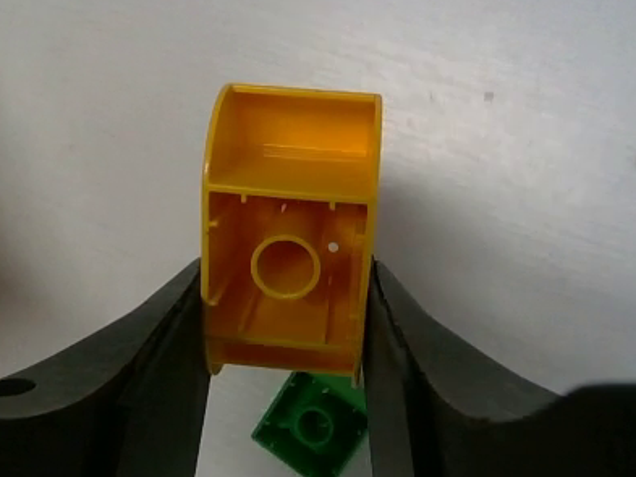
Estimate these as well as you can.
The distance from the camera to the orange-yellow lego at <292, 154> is 0.137 m.
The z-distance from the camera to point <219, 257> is 0.130 m.
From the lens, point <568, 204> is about 0.207 m away.
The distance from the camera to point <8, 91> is 0.250 m.
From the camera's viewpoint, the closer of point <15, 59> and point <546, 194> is point <546, 194>.
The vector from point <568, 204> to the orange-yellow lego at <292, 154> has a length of 0.112 m.
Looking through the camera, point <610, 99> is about 0.202 m away.
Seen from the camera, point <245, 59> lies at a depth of 0.228 m.
